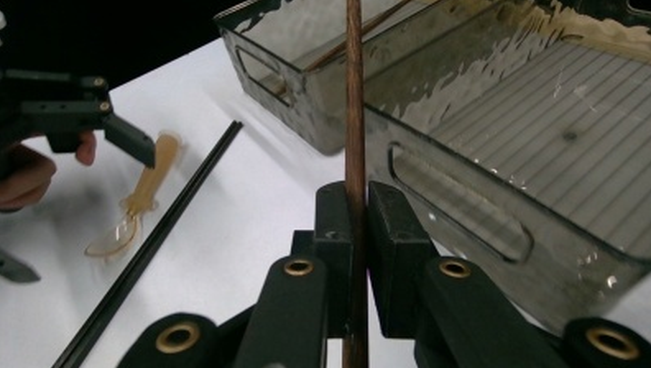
measured depth of the translucent amber spoon at column 138, row 194 ... 0.276 m
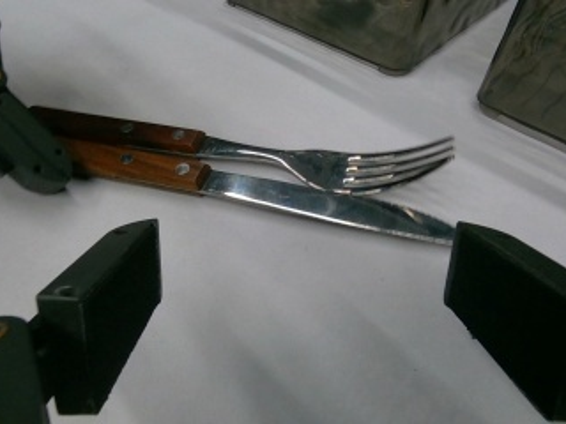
measured depth of the fork at column 315, row 159 ... 0.165 m
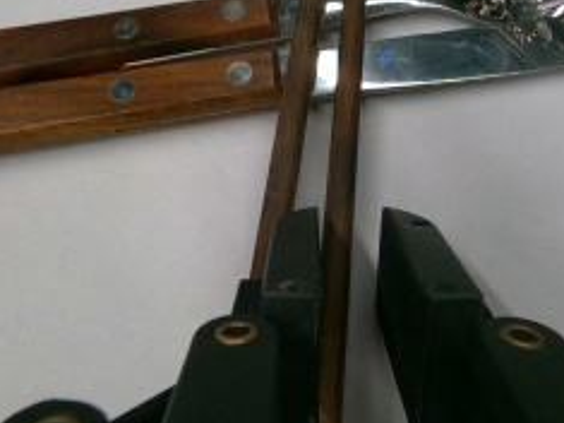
measured depth of the wooden-handled fork at column 87, row 39 ... 0.126 m
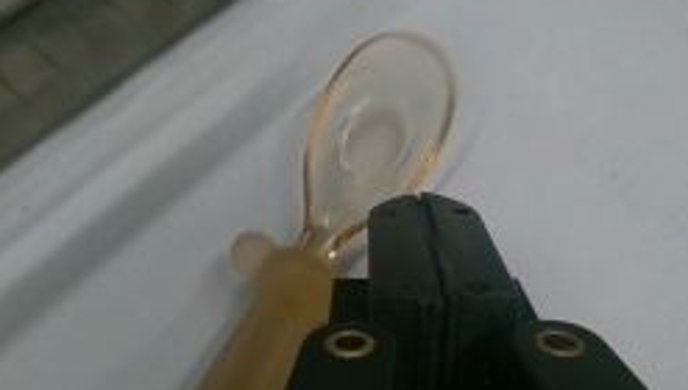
measured depth of the point at column 98, row 9 ... 0.122 m
